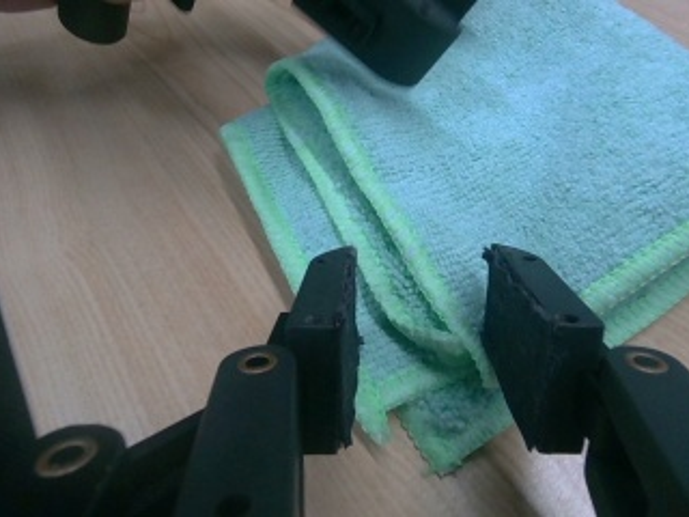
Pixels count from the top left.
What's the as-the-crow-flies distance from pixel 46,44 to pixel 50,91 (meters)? about 0.047 meters
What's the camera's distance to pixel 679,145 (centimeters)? about 10.1 centimeters
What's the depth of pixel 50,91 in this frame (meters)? about 0.221 meters
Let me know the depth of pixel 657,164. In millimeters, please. about 99 millimeters
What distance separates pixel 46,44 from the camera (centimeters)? about 24.8 centimeters
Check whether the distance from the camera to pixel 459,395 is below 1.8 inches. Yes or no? no
